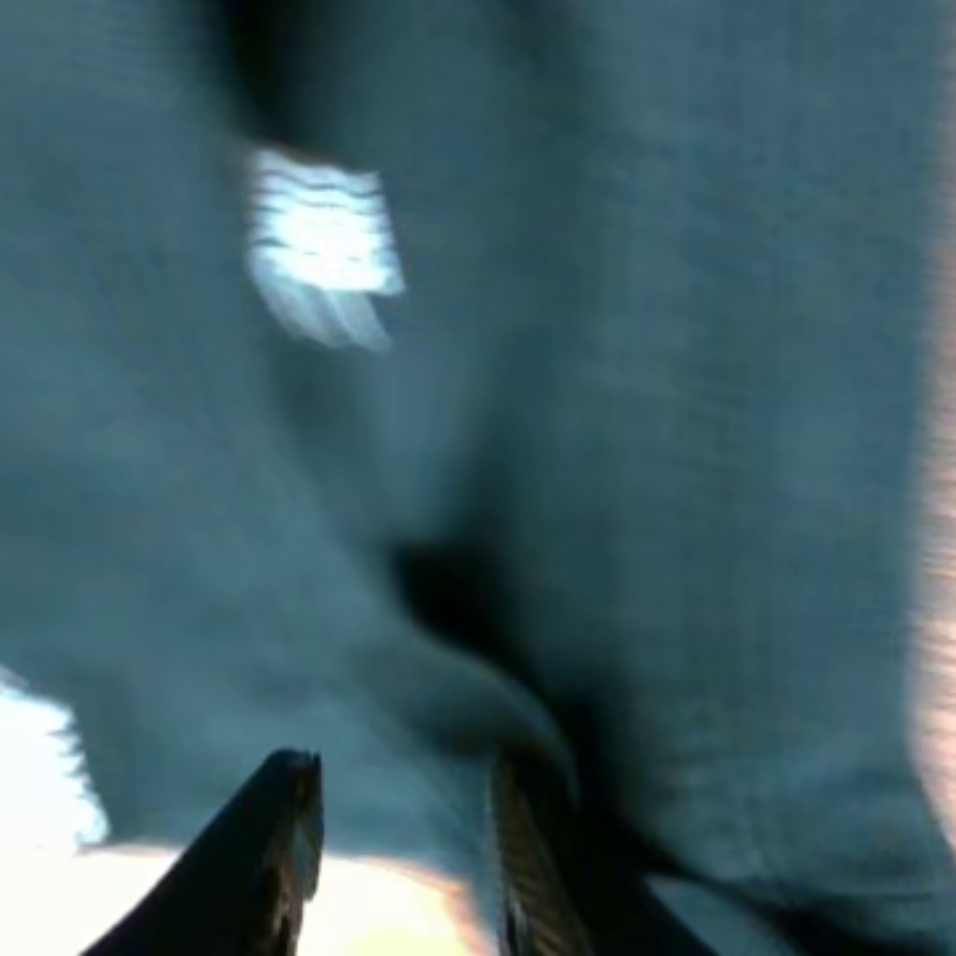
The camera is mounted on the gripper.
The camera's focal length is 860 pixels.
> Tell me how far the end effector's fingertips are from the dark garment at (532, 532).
About 36 mm.
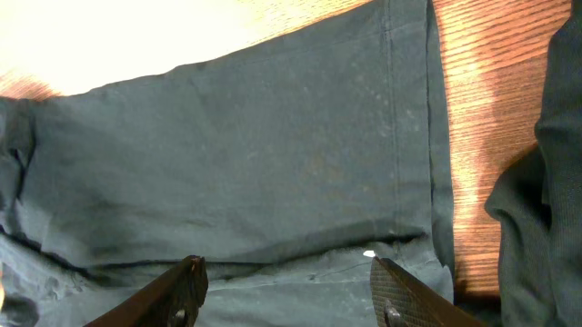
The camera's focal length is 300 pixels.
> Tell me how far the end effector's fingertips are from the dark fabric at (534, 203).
About 163 mm.
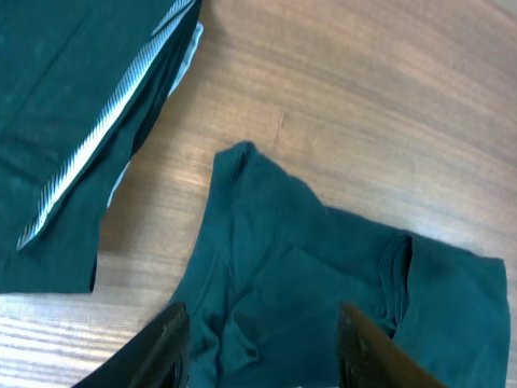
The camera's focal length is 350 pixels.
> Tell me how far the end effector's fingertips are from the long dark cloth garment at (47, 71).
About 192 mm.
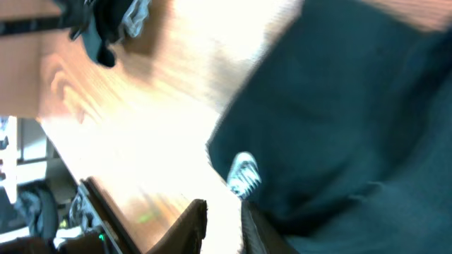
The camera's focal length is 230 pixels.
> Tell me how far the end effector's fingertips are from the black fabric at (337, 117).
About 106 mm.
